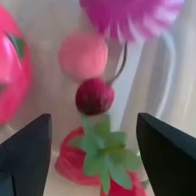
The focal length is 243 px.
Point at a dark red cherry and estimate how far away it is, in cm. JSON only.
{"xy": [93, 96], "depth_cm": 14.0}
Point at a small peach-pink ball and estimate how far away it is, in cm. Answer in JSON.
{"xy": [83, 54], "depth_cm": 14.9}
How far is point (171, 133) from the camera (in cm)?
8.3
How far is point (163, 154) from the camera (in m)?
0.080
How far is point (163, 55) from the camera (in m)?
0.170
